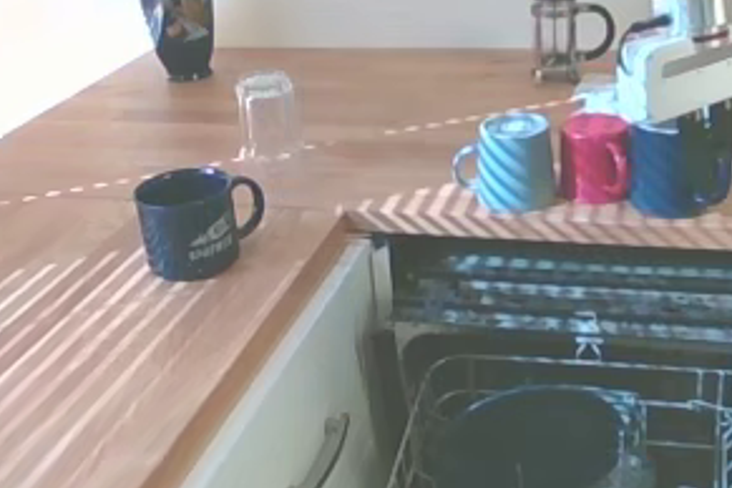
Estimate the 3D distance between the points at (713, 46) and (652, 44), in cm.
8.1
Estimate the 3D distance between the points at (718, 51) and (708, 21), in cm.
5.2
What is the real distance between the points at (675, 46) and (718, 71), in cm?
6.3
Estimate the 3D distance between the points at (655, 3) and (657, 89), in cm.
8.6
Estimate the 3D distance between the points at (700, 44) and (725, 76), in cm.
5.2
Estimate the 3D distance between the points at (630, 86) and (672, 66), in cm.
4.8
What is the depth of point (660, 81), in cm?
94.3
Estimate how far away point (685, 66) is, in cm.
96.0
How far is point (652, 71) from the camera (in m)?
0.94
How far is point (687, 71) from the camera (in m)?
0.96
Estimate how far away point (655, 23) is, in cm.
94.8
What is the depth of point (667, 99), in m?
0.95
